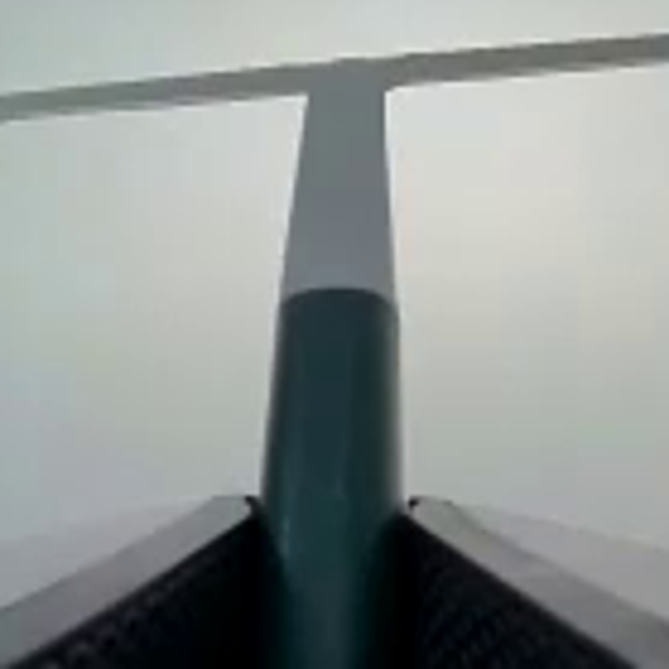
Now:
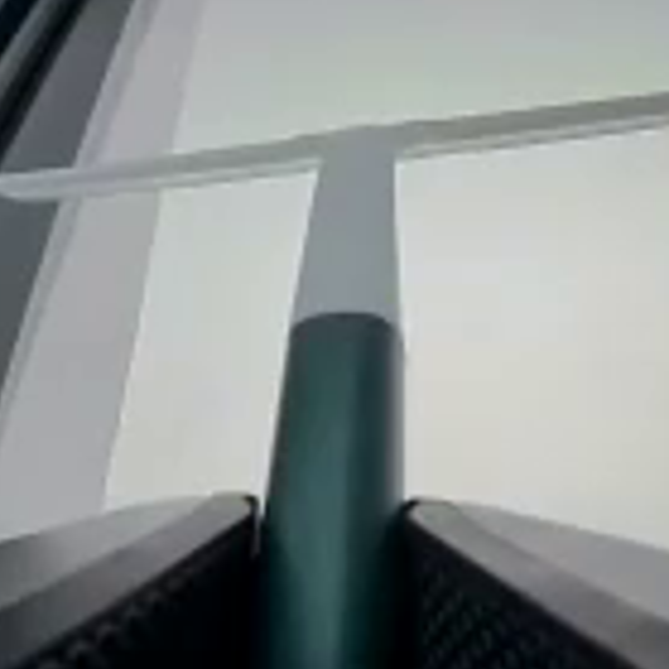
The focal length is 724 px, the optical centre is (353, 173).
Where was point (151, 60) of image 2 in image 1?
out of view
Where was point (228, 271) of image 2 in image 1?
out of view
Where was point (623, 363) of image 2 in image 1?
out of view
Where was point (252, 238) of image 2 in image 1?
out of view
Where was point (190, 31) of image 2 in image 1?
out of view
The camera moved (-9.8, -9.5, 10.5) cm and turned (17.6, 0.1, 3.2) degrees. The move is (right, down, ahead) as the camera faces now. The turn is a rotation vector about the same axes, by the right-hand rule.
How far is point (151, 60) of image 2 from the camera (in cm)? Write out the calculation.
In image 1: out of view, so can't triangulate
Depth by eye ≈ 36.8 cm
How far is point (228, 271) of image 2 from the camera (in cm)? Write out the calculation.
In image 1: out of view, so can't triangulate
Depth by eye ≈ 25.7 cm
